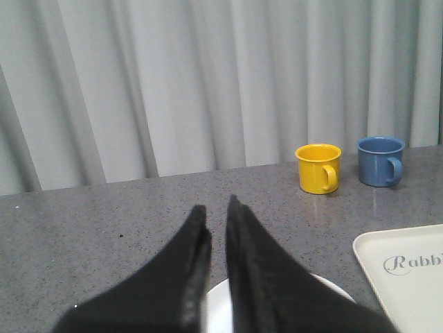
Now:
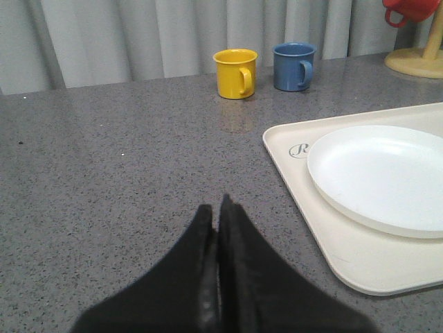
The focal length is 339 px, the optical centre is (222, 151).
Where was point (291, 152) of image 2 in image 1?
[385, 266]
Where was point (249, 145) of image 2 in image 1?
[338, 253]
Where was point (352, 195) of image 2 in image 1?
out of view
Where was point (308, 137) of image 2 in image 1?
[404, 248]
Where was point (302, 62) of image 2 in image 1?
[390, 160]
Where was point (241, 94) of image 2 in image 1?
[325, 189]
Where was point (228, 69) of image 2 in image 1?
[310, 166]
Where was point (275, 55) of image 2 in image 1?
[360, 151]
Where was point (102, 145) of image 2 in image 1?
hidden
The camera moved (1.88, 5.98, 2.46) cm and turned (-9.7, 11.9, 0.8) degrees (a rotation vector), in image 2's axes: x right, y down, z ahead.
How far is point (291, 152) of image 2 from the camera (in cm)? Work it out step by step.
In image 1: (385, 266)
Lens distortion: small
With the camera's turn undone = (385, 266) rotated by (9.7, -11.9, -0.8) degrees = (302, 197)
Disparity in y = 197 - 152 = 45 px
Pixels from centre = 197 - 151 = 46 px
Depth = (focal length * move down - pixels from centre * move ahead) / disparity = (339 * 5.98 - 46 * 2.46) / 45 = (2027.22 - 113.16) / 45 = 1914.06 / 45 = 42.5 cm
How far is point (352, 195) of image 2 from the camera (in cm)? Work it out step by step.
In image 1: out of view, so can't triangulate
Estimated depth ~ 35.8 cm
